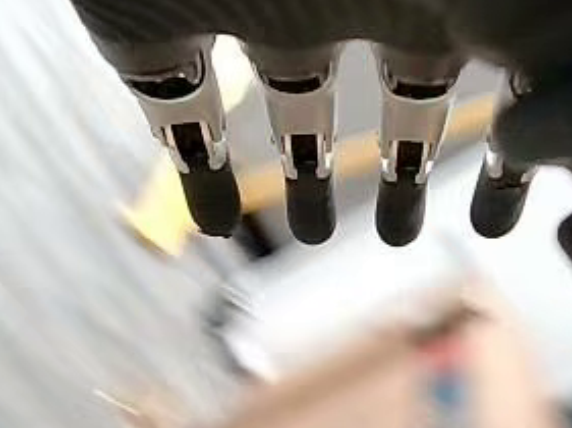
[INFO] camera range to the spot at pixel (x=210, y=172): 15.3 centimetres
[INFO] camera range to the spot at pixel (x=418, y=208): 16.7 centimetres
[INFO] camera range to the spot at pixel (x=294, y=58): 10.5 centimetres
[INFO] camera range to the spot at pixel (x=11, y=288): 100.5 centimetres
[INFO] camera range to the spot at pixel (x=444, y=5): 6.6 centimetres
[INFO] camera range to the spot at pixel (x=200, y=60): 10.4 centimetres
